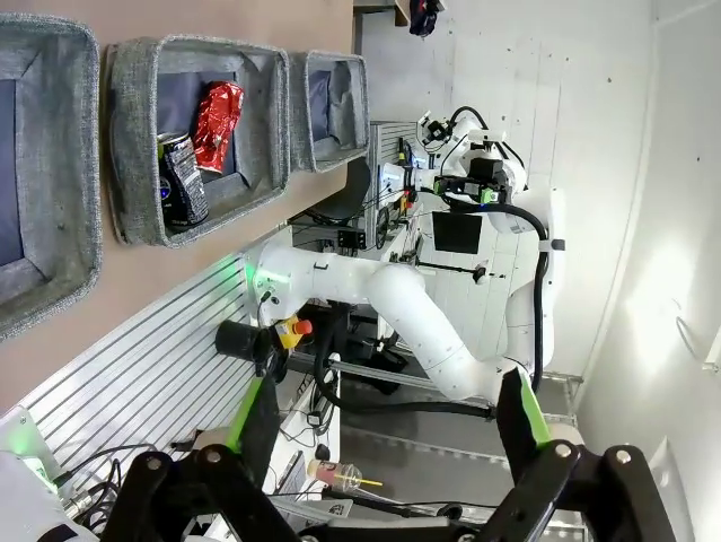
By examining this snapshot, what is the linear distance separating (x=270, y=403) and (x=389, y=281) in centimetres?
74.8

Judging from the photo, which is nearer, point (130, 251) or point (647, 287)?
point (130, 251)

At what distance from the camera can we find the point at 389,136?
2.12m

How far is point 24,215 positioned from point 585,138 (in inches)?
139.38

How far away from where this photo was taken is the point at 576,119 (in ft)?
9.42

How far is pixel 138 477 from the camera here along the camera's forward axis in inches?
3.40

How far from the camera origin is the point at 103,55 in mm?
320

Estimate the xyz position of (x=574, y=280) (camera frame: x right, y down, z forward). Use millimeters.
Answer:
(1897, 80, 3281)

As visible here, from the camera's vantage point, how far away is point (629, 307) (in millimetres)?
2759

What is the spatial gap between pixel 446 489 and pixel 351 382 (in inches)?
57.05

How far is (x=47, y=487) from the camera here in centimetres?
34.9

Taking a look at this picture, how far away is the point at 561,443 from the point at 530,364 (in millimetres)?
852

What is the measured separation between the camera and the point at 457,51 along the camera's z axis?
3.07 meters

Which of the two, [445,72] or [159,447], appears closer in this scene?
[159,447]

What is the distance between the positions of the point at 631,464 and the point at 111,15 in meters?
0.52

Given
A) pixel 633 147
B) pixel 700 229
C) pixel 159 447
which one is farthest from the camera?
pixel 633 147

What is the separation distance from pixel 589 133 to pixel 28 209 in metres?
3.55

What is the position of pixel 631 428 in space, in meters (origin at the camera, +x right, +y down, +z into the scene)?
(1.857, 1.075, 2.221)

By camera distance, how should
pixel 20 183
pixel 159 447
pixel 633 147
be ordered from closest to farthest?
pixel 20 183 < pixel 159 447 < pixel 633 147

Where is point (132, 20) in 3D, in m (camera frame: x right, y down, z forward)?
(-0.252, -0.276, 0.340)

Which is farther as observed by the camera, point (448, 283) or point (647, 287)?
point (448, 283)

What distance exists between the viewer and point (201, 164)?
0.47 metres

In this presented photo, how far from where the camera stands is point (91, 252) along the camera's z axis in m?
0.29
